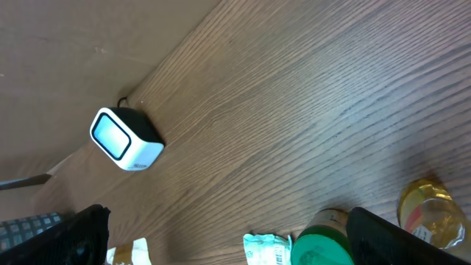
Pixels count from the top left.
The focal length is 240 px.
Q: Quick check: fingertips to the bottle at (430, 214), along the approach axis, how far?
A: roughly 3.3in
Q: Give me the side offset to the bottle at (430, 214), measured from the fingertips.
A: right 6.7in
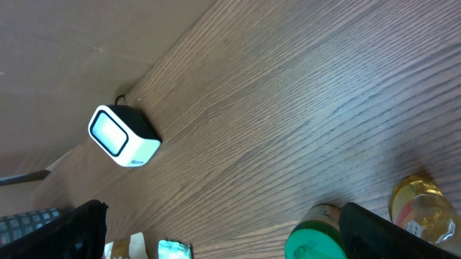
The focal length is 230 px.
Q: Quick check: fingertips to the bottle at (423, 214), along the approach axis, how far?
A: roughly 3.1in
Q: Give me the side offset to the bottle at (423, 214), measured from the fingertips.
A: right 6.5in
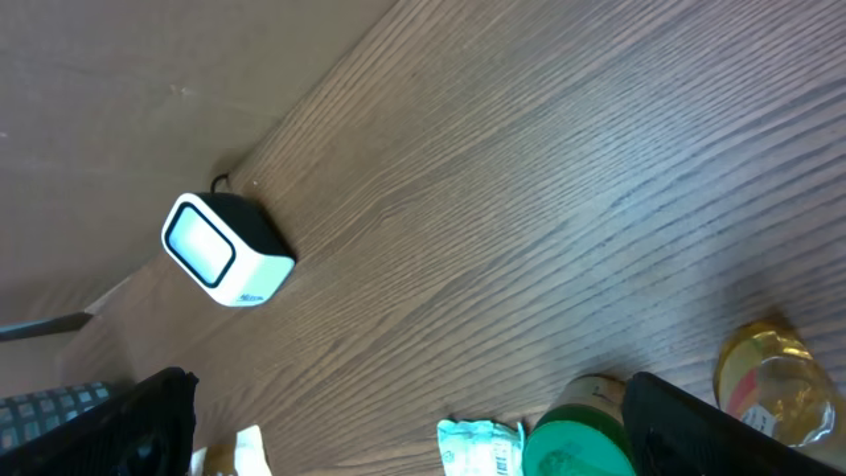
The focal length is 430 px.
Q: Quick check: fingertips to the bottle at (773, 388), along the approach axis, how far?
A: roughly 3.3in
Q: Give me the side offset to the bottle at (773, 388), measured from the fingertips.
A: right 6.6in
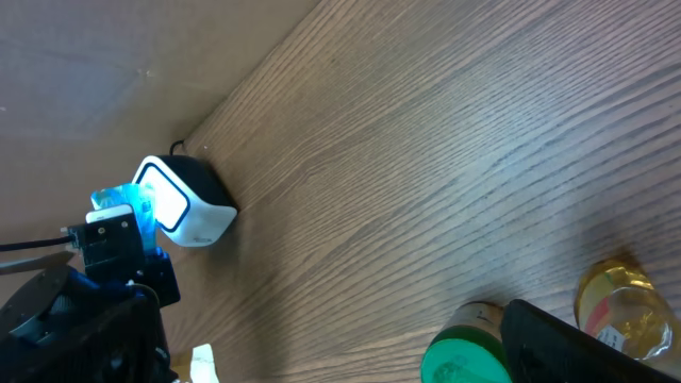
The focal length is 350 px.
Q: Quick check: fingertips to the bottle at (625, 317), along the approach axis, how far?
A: roughly 3.1in
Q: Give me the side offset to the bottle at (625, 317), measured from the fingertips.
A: right 6.6in
